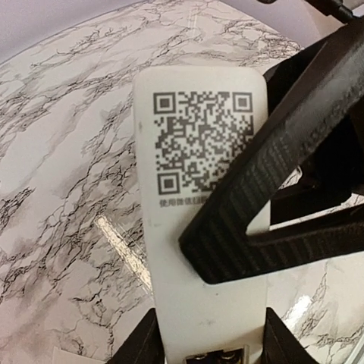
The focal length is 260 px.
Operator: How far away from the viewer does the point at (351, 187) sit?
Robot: 9.9 centimetres.
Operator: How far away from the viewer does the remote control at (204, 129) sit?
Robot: 6.2 centimetres.
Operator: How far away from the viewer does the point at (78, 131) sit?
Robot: 30.9 centimetres.
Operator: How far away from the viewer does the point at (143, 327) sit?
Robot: 7.2 centimetres.
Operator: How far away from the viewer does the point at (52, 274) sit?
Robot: 22.5 centimetres.
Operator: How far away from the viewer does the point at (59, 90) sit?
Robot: 34.7 centimetres.
